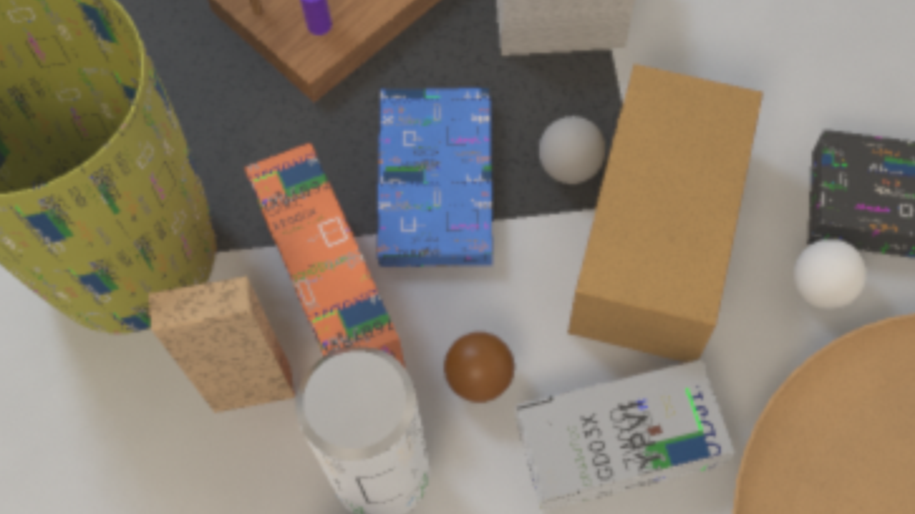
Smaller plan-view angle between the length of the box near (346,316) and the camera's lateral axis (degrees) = 66
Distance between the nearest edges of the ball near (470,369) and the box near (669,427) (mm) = 11
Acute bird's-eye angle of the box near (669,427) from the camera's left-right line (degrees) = 14
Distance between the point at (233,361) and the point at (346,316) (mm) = 62
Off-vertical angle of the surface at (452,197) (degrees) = 90
